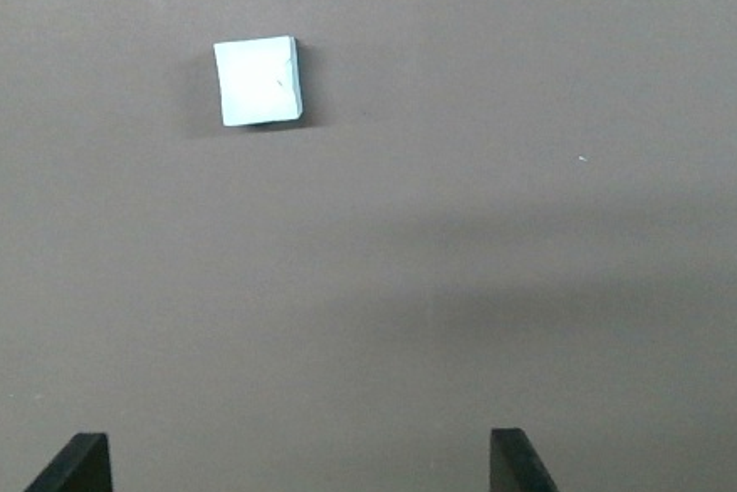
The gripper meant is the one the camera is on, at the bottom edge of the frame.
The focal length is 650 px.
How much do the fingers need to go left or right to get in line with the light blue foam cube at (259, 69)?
Left: 0.055 metres
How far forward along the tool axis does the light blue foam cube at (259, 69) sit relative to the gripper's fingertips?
Around 0.347 metres
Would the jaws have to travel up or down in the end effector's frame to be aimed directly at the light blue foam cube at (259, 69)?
Up
